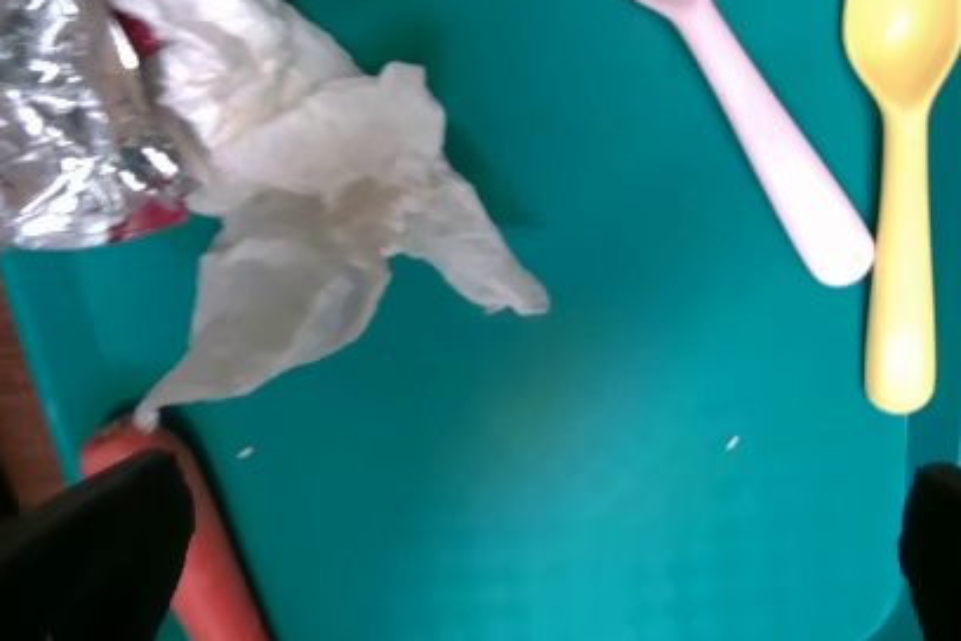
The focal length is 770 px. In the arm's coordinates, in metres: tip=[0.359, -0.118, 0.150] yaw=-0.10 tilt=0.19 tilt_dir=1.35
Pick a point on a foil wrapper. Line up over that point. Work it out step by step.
Foil wrapper: at (24, 152)
Going straight down, the gripper lands at: (535, 202)
Offset right in the picture ≈ -0.139 m
Offset up in the picture ≈ 0.021 m
Picture right, in the arm's axes = (cos(yaw), sin(yaw)) = (cos(-0.10), sin(-0.10)) = (0.995, -0.100)
Picture up, in the arm's axes = (-sin(yaw), cos(yaw)) = (0.100, 0.995)
Move = offset right * picture right + offset up * picture up = -0.139 * (0.995, -0.100) + 0.021 * (0.100, 0.995) = (-0.136, 0.035) m
New position = tip + move = (0.359, -0.118) + (-0.136, 0.035) = (0.223, -0.083) m
Distance to move = sqrt((-0.136)^2 + 0.035^2) = 0.140 m
Lined up already (within 0.02 m)? 0.140 >= 0.02, so no
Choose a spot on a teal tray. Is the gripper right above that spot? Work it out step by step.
Teal tray: at (611, 470)
Going straight down, the gripper lands at: (535, 202)
Offset right in the picture ≈ 0.027 m
Offset up in the picture ≈ -0.098 m
Picture right, in the arm's axes = (cos(yaw), sin(yaw)) = (cos(-0.10), sin(-0.10)) = (0.995, -0.100)
Picture up, in the arm's axes = (-sin(yaw), cos(yaw)) = (0.100, 0.995)
Move = offset right * picture right + offset up * picture up = 0.027 * (0.995, -0.100) + (-0.098) * (0.100, 0.995) = (0.017, -0.100) m
New position = tip + move = (0.359, -0.118) + (0.017, -0.100) = (0.376, -0.218) m
Distance to move = sqrt(0.017^2 + (-0.100)^2) = 0.101 m
Lined up (within 0.02 m)? 0.101 >= 0.02, so no
